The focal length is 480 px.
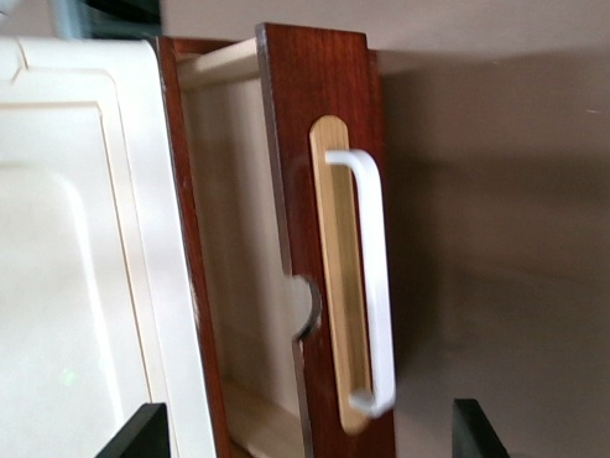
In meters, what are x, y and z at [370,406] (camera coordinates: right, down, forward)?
(0.042, 0.113, 0.301)

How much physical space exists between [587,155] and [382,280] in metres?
0.16

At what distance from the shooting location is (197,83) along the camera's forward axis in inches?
13.24

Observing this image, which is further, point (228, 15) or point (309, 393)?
point (228, 15)

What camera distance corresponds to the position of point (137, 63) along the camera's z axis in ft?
1.02

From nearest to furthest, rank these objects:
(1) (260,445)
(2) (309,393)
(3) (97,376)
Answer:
(2) (309,393) → (3) (97,376) → (1) (260,445)

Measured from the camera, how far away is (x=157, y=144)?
326 mm

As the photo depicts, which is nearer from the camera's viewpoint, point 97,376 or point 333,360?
point 333,360

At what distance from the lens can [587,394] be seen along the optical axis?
334mm

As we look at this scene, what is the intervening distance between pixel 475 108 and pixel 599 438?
262mm

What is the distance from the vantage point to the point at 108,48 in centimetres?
30.3

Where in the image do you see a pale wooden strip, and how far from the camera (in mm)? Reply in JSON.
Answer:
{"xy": [337, 274], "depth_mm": 290}

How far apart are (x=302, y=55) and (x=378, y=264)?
0.404 ft

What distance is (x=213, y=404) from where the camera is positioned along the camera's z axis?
376 mm

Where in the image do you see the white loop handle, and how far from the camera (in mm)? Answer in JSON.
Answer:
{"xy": [366, 279], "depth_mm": 276}

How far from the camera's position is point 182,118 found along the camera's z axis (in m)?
0.33

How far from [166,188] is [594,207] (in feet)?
0.94

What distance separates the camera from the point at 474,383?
415 millimetres

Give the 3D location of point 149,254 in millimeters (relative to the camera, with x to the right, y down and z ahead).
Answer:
(-104, 17, 332)
